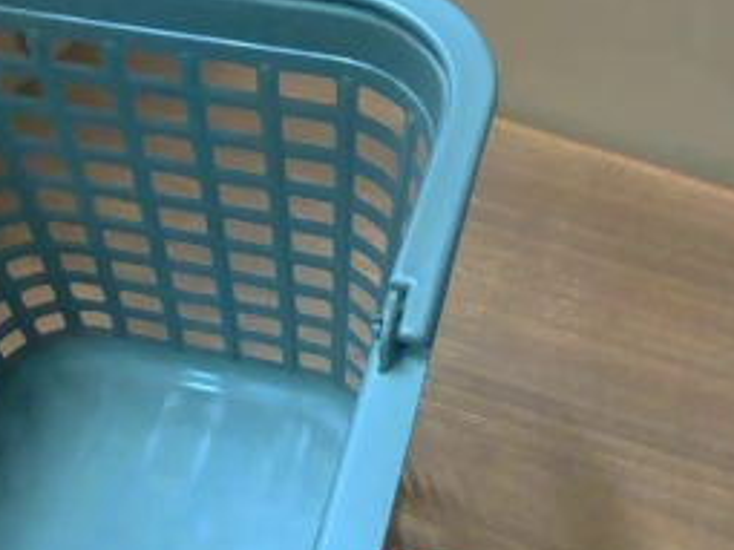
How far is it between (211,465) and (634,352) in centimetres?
27.9

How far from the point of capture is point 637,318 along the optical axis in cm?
61.8

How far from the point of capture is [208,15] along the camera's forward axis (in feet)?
1.275

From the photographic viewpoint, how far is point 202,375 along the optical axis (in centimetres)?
55.7

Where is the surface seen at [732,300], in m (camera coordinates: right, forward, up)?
(0.248, 0.627, -0.018)

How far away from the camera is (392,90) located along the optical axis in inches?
15.03

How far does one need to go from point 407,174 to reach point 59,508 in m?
0.278

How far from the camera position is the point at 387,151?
15.90 inches

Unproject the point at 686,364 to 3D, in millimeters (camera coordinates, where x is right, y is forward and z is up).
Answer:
(207, 594, -58)

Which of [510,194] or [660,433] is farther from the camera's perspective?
[510,194]

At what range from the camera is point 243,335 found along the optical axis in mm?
533

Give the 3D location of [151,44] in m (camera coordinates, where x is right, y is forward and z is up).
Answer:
(-0.090, 0.404, 0.095)

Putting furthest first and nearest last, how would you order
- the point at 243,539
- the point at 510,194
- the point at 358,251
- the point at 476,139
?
1. the point at 510,194
2. the point at 243,539
3. the point at 358,251
4. the point at 476,139

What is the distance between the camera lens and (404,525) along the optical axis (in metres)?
0.525

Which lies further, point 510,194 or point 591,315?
point 510,194

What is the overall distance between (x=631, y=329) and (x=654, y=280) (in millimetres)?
48

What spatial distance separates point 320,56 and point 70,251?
209 mm

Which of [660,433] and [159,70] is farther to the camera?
[660,433]

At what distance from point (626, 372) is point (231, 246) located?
0.887 ft

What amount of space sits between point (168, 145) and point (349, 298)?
11.6 cm

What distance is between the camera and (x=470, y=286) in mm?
640

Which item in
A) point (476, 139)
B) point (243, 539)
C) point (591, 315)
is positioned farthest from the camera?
point (591, 315)

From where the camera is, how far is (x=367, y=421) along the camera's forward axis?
10.03 inches
